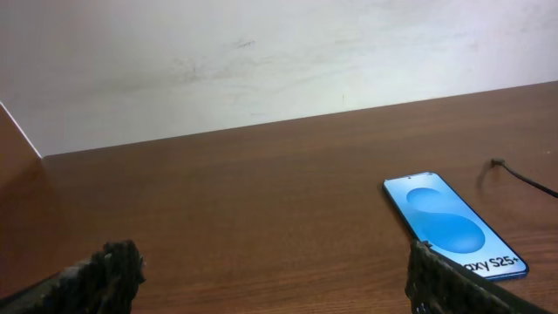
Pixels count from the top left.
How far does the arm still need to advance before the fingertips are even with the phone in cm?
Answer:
17.3
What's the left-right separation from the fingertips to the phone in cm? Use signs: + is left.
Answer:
-18.0
